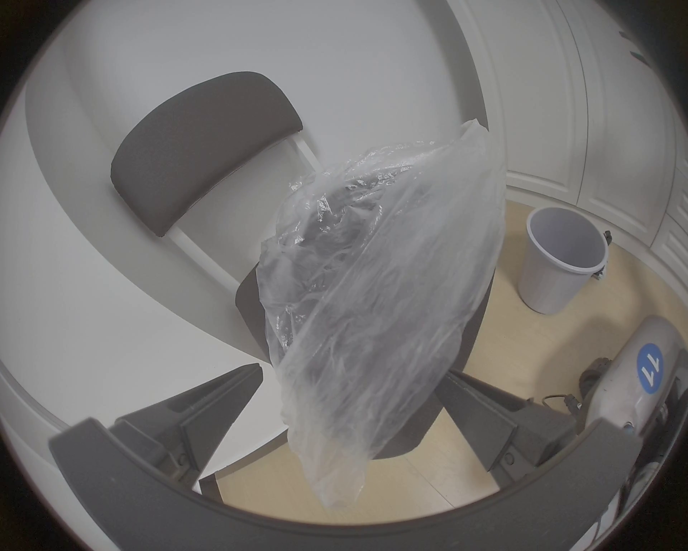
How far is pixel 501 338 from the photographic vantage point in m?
0.410

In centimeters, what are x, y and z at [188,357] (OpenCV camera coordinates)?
(-23.7, 12.3, 21.4)

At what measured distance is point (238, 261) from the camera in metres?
0.458

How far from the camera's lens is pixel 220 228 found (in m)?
0.401

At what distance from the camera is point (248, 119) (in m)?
0.266

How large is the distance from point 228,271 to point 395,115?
29.32 inches

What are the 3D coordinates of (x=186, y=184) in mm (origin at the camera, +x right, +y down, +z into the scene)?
(-266, -154, 230)

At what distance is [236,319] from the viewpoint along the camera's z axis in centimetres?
32.3

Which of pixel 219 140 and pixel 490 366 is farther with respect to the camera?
pixel 490 366

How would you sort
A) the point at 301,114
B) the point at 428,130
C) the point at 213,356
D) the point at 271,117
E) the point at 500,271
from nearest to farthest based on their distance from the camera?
the point at 213,356 < the point at 271,117 < the point at 301,114 < the point at 500,271 < the point at 428,130

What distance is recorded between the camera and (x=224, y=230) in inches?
16.10

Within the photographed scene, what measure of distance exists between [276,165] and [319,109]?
202mm

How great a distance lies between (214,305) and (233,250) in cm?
20.2

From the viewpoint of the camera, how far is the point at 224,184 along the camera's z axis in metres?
0.364

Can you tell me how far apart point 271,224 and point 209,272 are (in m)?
0.221

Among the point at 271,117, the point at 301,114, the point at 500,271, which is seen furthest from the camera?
the point at 500,271

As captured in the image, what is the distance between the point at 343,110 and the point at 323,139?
0.114 m

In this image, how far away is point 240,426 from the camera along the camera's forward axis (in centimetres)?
34.3

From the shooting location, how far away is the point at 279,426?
0.424 metres

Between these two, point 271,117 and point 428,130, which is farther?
point 428,130

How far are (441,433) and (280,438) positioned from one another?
1.576ft

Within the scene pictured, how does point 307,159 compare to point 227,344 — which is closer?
point 227,344

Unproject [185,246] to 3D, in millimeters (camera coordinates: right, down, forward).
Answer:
(-291, -53, 271)
